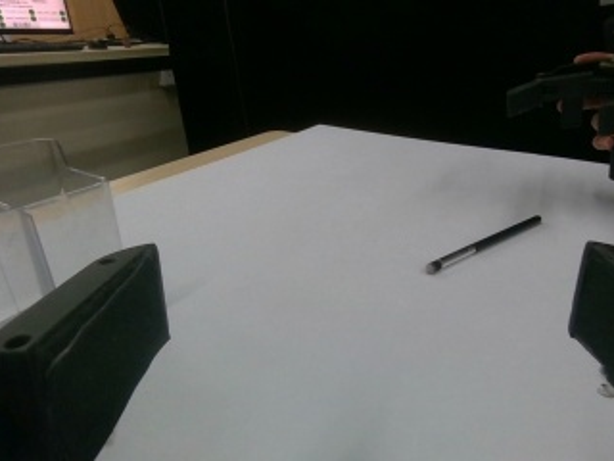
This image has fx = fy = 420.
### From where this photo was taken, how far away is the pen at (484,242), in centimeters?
The camera is 33.3 cm from the pen at (484,242).

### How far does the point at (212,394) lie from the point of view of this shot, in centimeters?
Approximately 20.7 cm.

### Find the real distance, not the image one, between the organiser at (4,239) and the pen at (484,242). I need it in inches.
It's about 12.4 in.

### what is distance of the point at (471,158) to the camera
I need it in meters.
It's roughly 0.555 m from the lens.

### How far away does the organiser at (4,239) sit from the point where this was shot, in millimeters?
Roughly 193 mm.

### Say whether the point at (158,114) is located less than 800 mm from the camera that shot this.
Nope.

